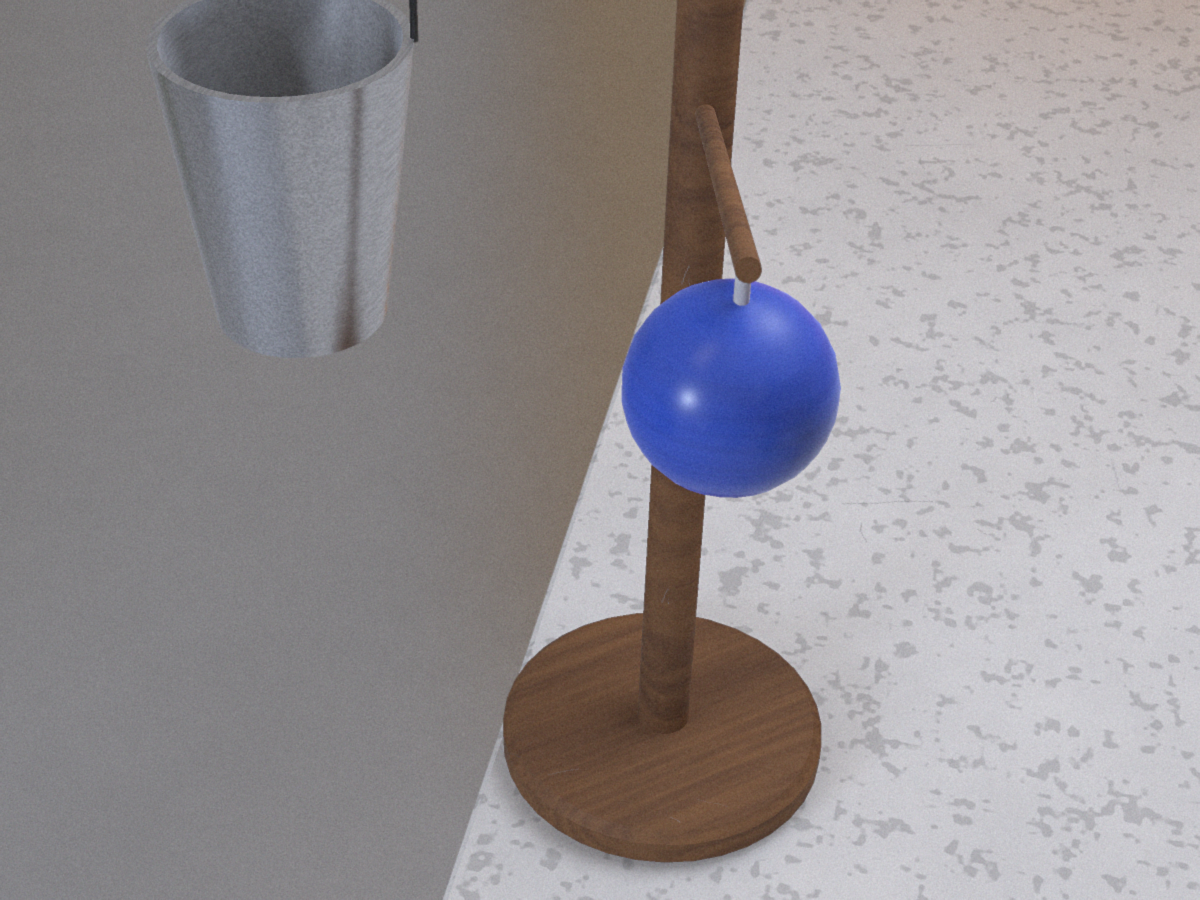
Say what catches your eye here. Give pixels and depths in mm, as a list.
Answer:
- ball (730,389): 373 mm

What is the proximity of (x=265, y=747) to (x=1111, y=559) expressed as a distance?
0.91 m

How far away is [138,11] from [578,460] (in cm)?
101.4

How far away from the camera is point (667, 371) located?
378 millimetres

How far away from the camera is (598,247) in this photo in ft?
6.78

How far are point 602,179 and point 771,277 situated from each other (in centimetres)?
131.6

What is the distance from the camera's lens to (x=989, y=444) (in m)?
0.79

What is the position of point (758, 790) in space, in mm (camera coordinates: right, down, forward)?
(49, 106, 625)

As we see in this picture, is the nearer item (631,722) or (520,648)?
(631,722)

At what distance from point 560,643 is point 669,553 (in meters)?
0.09

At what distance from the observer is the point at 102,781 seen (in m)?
1.48

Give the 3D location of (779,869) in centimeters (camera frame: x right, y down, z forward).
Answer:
(5.5, 12.9, 61.9)

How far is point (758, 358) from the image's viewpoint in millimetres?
374

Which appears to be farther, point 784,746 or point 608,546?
point 608,546

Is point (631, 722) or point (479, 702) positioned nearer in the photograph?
point (631, 722)

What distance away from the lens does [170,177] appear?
215.2cm

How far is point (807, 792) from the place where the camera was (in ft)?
2.09

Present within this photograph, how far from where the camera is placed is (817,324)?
388mm
